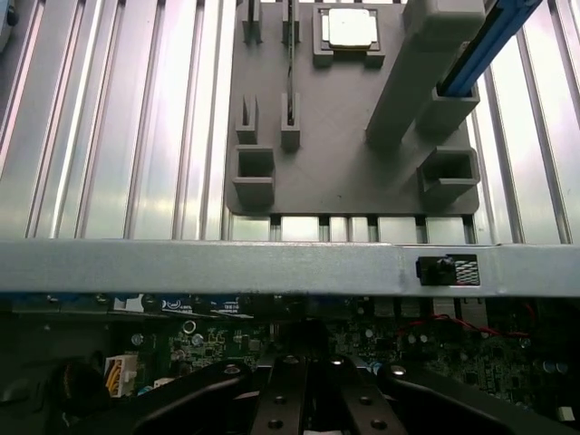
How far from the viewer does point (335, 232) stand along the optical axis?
29.2cm

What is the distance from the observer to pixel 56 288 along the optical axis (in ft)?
0.355

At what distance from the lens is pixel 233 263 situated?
11.1cm

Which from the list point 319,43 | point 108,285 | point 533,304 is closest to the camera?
point 108,285

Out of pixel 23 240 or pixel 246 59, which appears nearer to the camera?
pixel 23 240

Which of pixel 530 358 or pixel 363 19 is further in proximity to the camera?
pixel 363 19

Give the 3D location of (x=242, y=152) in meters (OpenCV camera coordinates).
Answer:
(-0.035, -0.051, 0.266)

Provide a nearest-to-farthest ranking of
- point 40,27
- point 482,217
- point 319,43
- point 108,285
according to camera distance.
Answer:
point 108,285 → point 482,217 → point 319,43 → point 40,27

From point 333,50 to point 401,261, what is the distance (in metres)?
0.270

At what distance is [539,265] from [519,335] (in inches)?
6.83

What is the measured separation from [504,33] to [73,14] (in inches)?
15.24

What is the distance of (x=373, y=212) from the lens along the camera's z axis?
0.294 m

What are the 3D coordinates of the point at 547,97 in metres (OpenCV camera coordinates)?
(0.243, -0.117, 0.332)

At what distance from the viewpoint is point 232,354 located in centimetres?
24.6

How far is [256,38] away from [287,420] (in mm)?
339

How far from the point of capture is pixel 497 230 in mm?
294

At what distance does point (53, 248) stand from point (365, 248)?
0.099 meters

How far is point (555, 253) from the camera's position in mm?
113

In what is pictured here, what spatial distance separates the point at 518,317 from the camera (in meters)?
0.254

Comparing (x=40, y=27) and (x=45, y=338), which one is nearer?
(x=45, y=338)

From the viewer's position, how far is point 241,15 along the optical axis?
320 millimetres

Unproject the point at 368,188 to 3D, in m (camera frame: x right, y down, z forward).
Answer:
(0.066, -0.027, 0.299)

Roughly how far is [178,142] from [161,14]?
0.152 m
